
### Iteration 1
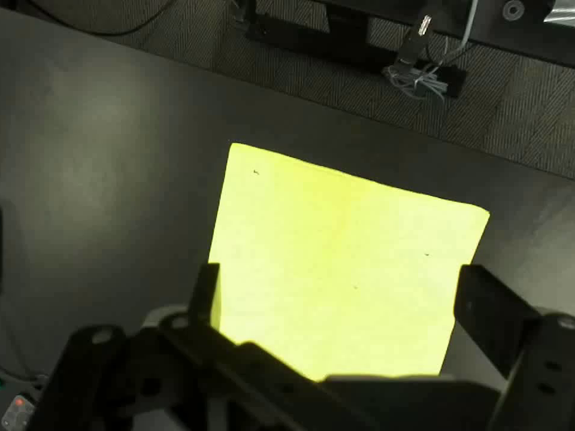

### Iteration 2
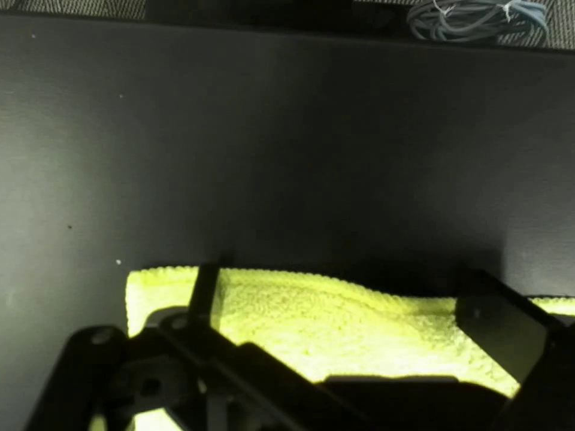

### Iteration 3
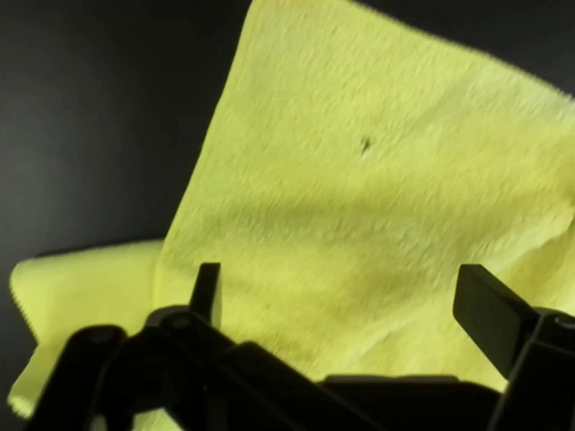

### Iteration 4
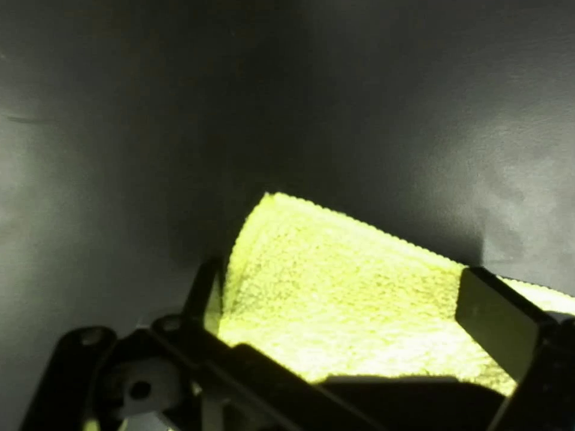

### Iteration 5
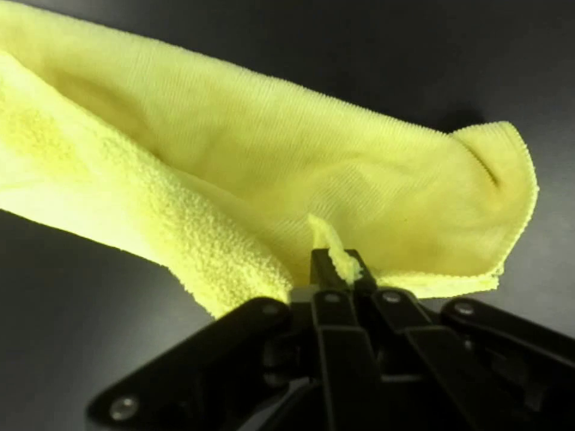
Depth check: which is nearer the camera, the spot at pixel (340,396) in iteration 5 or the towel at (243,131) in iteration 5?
the spot at pixel (340,396) in iteration 5

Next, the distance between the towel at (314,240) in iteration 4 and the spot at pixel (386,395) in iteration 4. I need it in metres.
Roughly 0.07 m.

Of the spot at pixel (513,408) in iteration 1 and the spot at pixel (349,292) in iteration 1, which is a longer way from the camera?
The spot at pixel (349,292) in iteration 1 is further.

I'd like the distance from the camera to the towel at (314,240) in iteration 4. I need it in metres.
Approximately 0.15 m.

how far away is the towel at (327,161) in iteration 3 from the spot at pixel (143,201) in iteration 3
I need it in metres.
The distance is about 0.10 m.

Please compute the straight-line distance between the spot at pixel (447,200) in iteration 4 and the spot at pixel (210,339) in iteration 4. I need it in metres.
0.10 m

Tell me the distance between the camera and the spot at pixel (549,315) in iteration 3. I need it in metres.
Close to 0.12 m.

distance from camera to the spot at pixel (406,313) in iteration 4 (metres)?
About 0.16 m.

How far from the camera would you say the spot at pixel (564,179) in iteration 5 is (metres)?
About 0.23 m from the camera.

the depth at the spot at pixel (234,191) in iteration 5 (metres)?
Its depth is about 0.23 m.

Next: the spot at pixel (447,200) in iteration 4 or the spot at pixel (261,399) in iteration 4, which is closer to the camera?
The closer one is the spot at pixel (261,399) in iteration 4.

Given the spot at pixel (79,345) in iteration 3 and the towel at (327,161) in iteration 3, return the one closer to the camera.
Should be the spot at pixel (79,345) in iteration 3.

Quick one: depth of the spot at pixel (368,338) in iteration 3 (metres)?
Roughly 0.23 m.

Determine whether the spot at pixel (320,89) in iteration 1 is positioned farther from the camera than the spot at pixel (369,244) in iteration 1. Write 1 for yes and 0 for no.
1

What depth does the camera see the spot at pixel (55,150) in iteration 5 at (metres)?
I'd estimate 0.22 m.

